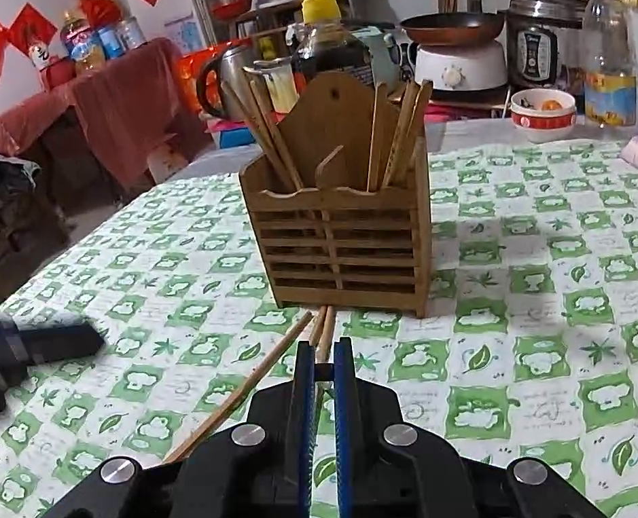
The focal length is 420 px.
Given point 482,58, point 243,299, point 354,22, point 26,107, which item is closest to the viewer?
point 243,299

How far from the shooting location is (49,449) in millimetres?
276

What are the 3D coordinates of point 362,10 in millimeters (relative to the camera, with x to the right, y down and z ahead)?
(241, -1396, 2047)

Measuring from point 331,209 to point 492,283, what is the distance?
0.162 m

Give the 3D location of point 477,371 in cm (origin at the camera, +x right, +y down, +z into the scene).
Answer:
(11.4, 8.1, 27.9)

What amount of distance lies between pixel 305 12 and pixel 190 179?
55.4 centimetres

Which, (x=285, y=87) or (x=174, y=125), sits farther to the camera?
(x=174, y=125)

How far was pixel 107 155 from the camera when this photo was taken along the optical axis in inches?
67.64

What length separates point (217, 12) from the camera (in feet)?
6.420

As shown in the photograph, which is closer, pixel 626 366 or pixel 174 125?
pixel 626 366

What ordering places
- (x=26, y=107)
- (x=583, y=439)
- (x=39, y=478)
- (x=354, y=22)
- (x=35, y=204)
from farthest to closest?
(x=35, y=204) > (x=26, y=107) > (x=354, y=22) > (x=39, y=478) > (x=583, y=439)

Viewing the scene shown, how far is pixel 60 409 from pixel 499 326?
15.50 inches

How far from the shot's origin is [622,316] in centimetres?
27.7

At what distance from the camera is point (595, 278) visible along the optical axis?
321 millimetres

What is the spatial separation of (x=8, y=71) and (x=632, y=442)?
303.4 centimetres

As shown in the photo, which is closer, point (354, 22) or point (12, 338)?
point (12, 338)

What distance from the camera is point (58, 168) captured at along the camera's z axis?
2134 mm

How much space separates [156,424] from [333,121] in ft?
0.953

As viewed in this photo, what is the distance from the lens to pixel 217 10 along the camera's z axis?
194.3cm

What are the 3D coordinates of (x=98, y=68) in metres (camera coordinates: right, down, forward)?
(-1.037, -0.882, 1.617)

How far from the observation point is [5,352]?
0.137 meters

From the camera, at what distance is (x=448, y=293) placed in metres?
0.361

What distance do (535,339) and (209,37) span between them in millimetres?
2570
